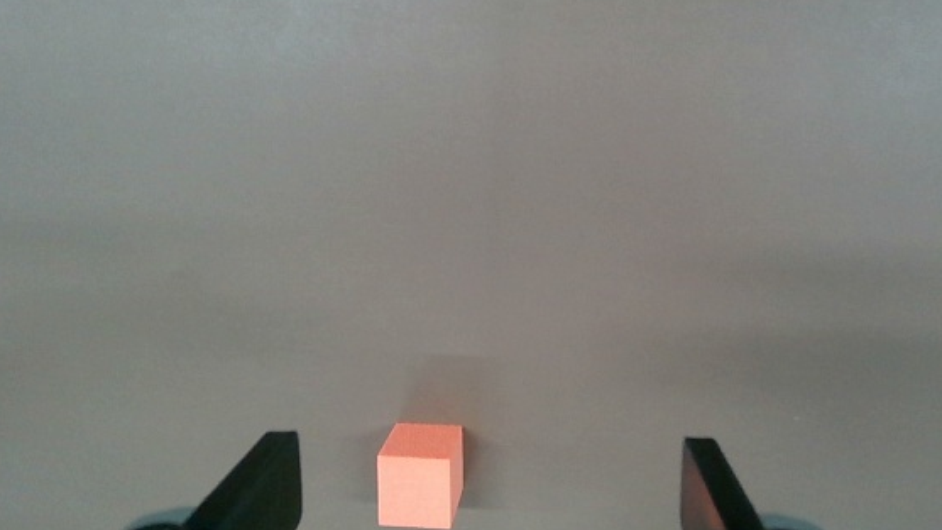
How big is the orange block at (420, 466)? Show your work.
True span: about 8.3 cm
Edge pixels: (420, 424), (420, 527)
Apparent span = 527 - 424 = 103 px
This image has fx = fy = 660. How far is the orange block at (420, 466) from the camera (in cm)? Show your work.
Distance from the camera = focal length * true span / apparent span = 660 * 8.3 / 103 = 53.2 cm
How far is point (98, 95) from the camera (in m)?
0.55
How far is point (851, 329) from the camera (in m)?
0.55
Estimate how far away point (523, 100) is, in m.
0.53
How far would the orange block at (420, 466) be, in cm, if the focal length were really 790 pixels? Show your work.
Distance from the camera = focal length * true span / apparent span = 790 * 8.3 / 103 = 63.7 cm
